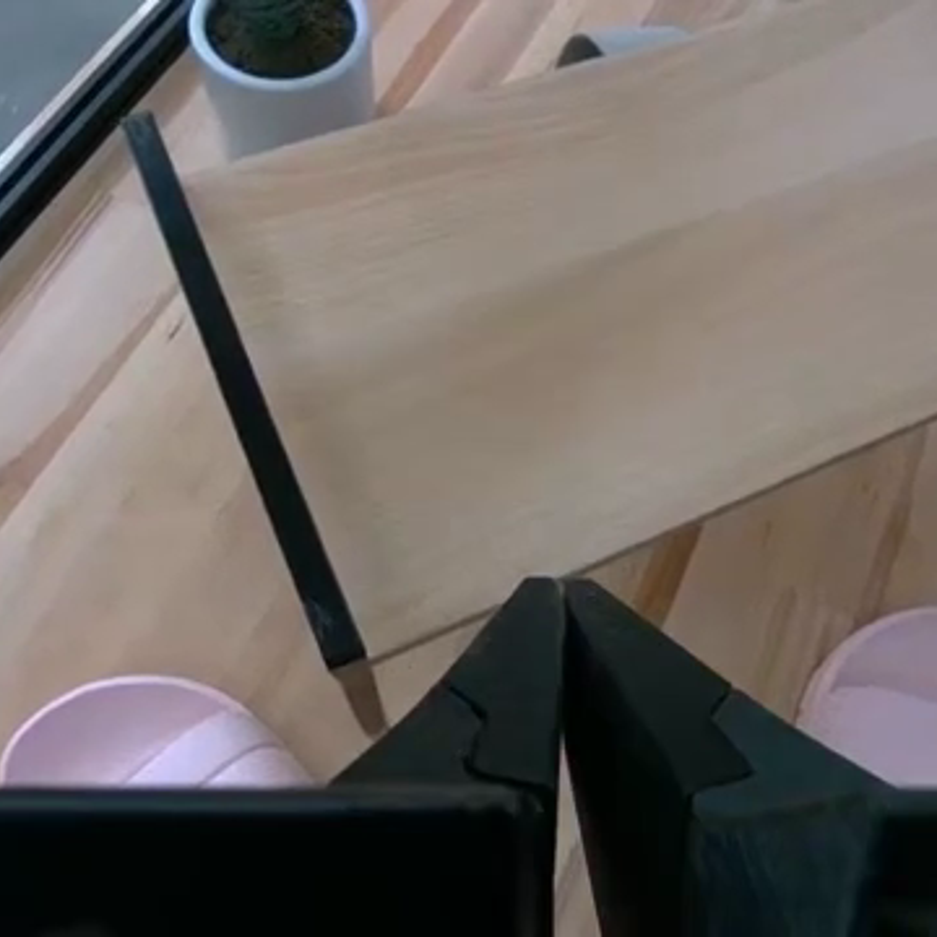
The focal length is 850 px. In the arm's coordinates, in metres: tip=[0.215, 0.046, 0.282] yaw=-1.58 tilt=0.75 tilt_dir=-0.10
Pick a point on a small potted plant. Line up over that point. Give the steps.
Small potted plant: at (279, 48)
Spot straight below the gripper: (471, 772)
Error right in the picture: about -0.106 m
Error up in the picture: about 0.348 m
Picture right, in the arm's axes = (cos(yaw), sin(yaw)) = (cos(-1.58), sin(-1.58)) = (-0.009, -1.000)
Picture up, in the arm's axes = (-sin(yaw), cos(yaw)) = (1.000, -0.009)
Move = error right * picture right + error up * picture up = -0.106 * (-0.009, -1.000) + 0.348 * (1.000, -0.009) = (0.349, 0.103) m
Goal = tip + move = (0.215, 0.046) + (0.349, 0.103) = (0.564, 0.149) m
Length of the move = sqrt(0.349^2 + 0.103^2) = 0.364 m
Already lined up (within 0.02 m)? 0.364 >= 0.02, so no
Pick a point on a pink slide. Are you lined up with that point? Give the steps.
Pink slide: at (917, 693)
Spot straight below the gripper: (471, 772)
Error right in the picture: about 0.207 m
Error up in the picture: about 0.033 m
Picture right, in the arm's axes = (cos(yaw), sin(yaw)) = (cos(-1.58), sin(-1.58)) = (-0.009, -1.000)
Picture up, in the arm's axes = (-sin(yaw), cos(yaw)) = (1.000, -0.009)
Move = error right * picture right + error up * picture up = 0.207 * (-0.009, -1.000) + 0.033 * (1.000, -0.009) = (0.031, -0.207) m
Goal = tip + move = (0.215, 0.046) + (0.031, -0.207) = (0.246, -0.161) m
Length of the move = sqrt(0.031^2 + (-0.207)^2) = 0.209 m
Lined up (within 0.02 m)? 0.209 >= 0.02, so no
